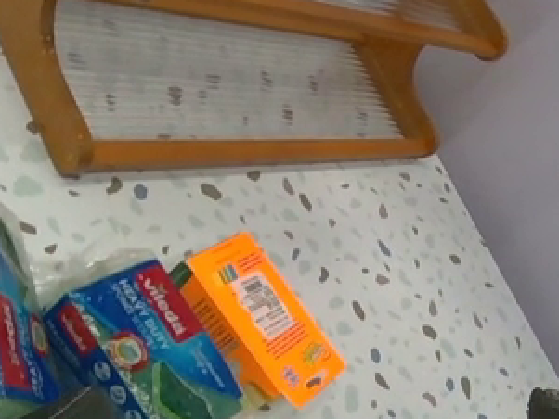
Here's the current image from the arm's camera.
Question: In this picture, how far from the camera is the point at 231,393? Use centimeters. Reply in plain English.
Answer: Maybe 45.2cm.

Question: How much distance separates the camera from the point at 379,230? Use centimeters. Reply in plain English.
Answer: It's roughly 76.3cm from the lens.

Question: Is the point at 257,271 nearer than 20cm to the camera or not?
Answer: nope

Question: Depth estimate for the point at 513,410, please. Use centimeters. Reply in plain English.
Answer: It's roughly 73.9cm from the lens.

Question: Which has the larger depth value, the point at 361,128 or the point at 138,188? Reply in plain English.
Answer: My answer is the point at 361,128.

